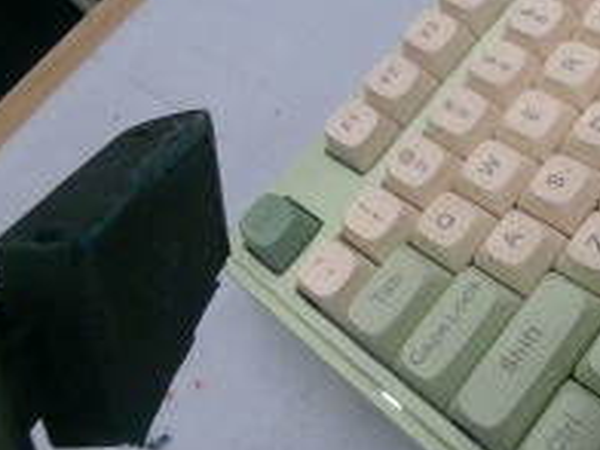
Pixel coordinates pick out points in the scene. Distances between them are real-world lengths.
The estimated distance from point (50, 16) to point (546, 38) is 162.1cm.
Measured from the camera, the closer of point (157, 191) and point (50, 16) is point (157, 191).
The segment joining point (102, 298) and point (430, 197) has a length of 11.6cm.
Point (261, 417) sits 21.0cm from the camera.
The camera sees point (430, 197) at a depth of 17.7cm.
Measured from the camera, the farther of point (102, 298) and point (546, 38) is point (546, 38).
